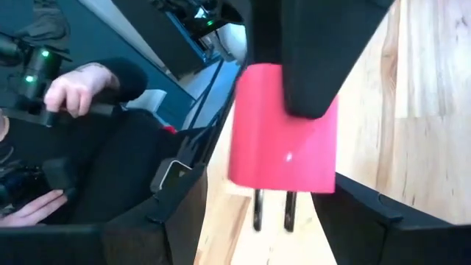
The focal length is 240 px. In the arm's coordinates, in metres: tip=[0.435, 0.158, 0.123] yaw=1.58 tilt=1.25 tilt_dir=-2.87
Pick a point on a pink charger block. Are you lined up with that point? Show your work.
Pink charger block: pixel (283, 144)
Spot straight below the gripper: (353, 251)
Error right in the picture ≈ 0.025 m (measured parallel to the ground, though from here the point appears left of the landing spot)
Error up in the picture ≈ -0.017 m (measured parallel to the ground, though from here the point appears above the landing spot)
Picture right, in the arm's axes = (cos(yaw), sin(yaw)) = (cos(1.58), sin(1.58)) = (-0.009, 1.000)
Picture up, in the arm's axes = (-sin(yaw), cos(yaw)) = (-1.000, -0.009)
Move = error right · picture right + error up · picture up = 0.025 · (-0.009, 1.000) + (-0.017) · (-1.000, -0.009) = (0.017, 0.025) m
New position = tip + move = (0.435, 0.158) + (0.017, 0.025) = (0.452, 0.183) m
Length of the move = √(0.017² + 0.025²) = 0.030 m
Lined up (within 0.02 m)? 0.030 ≥ 0.02, so no
